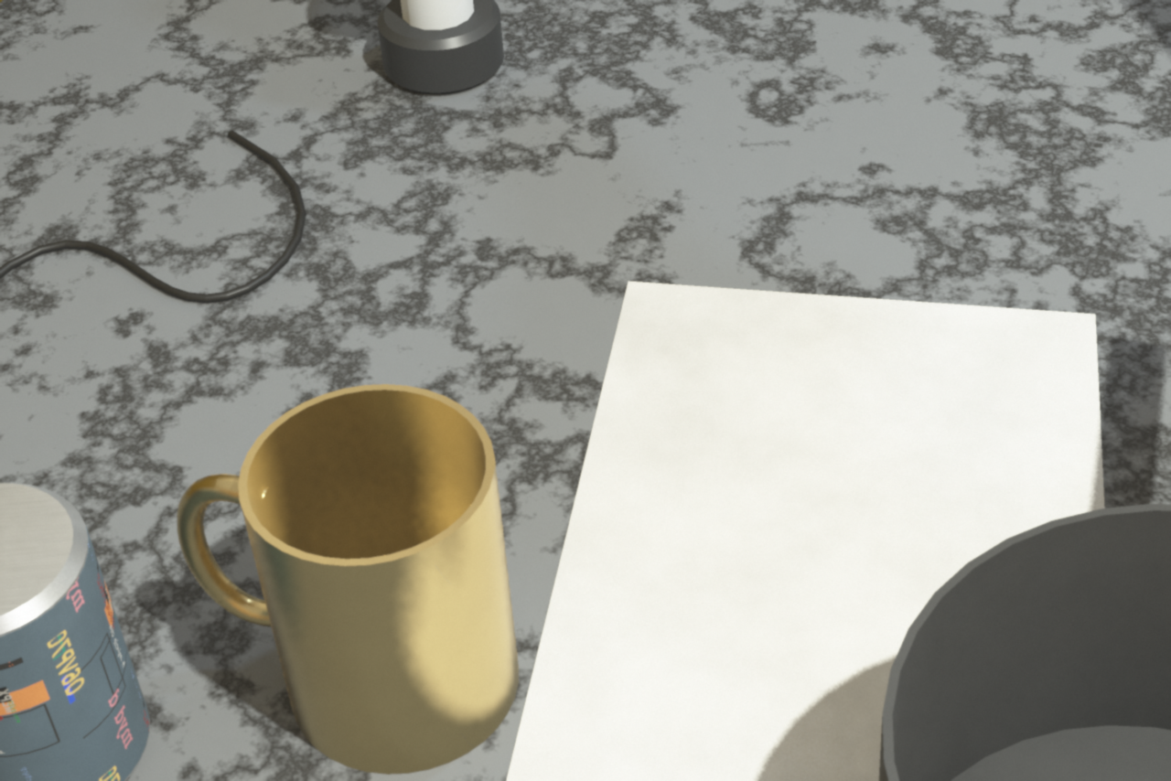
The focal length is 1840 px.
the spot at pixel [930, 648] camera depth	59.0 cm
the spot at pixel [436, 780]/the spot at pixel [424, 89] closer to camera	The spot at pixel [436, 780]
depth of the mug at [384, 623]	62.5 cm
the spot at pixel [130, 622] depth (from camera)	74.3 cm
